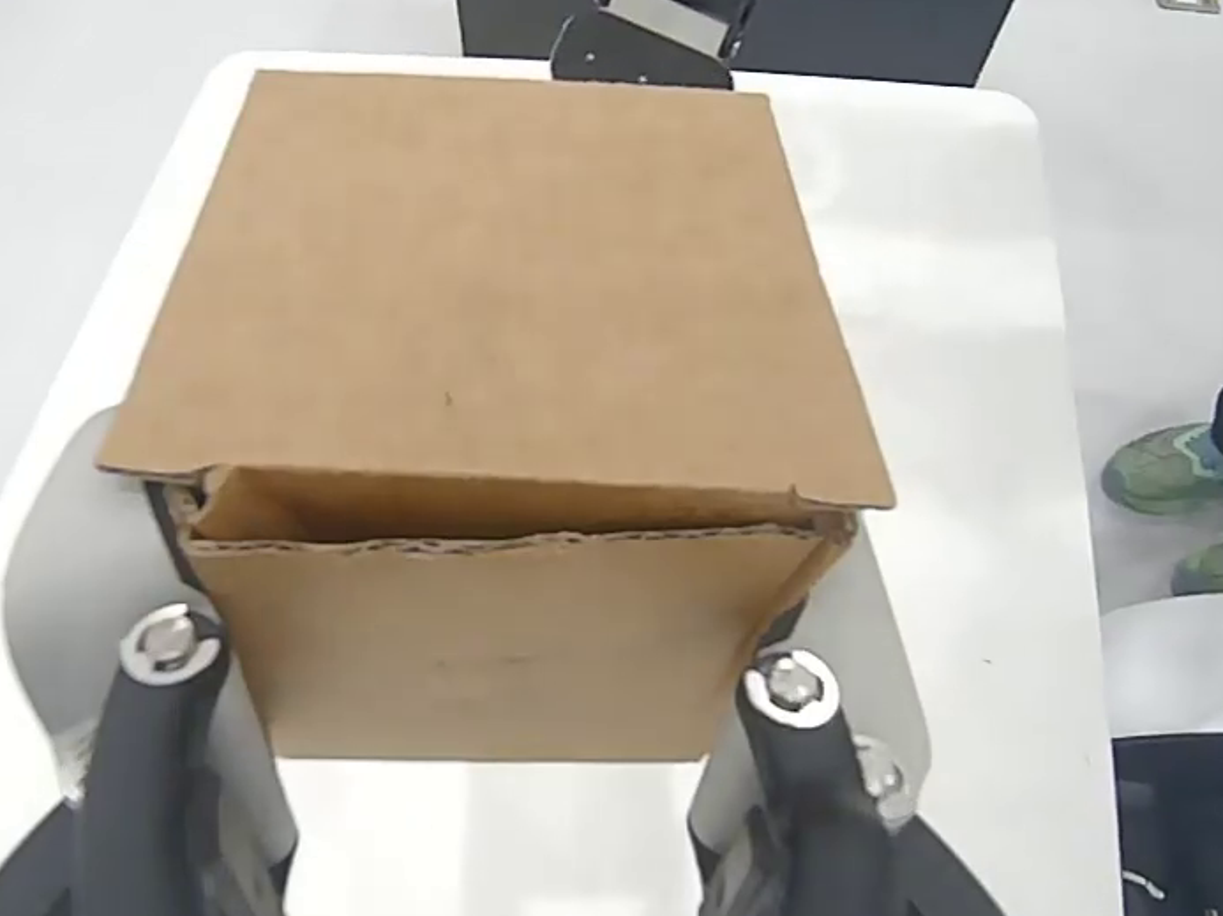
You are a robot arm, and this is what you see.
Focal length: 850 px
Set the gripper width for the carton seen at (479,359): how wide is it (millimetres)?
82 millimetres wide.
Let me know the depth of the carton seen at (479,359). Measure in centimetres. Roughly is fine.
Estimated at 10 centimetres.
